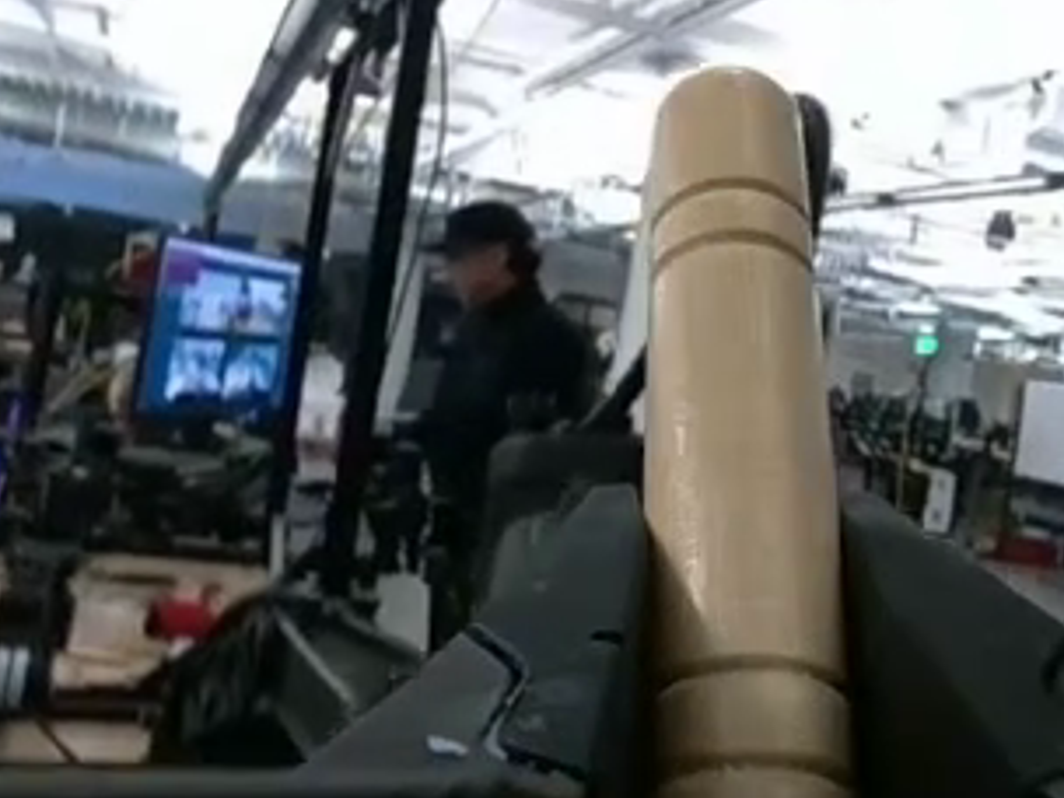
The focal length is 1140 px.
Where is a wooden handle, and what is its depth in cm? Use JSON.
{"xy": [750, 705], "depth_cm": 8.5}
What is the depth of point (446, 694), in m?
0.067
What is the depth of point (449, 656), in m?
0.072
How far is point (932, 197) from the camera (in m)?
4.970
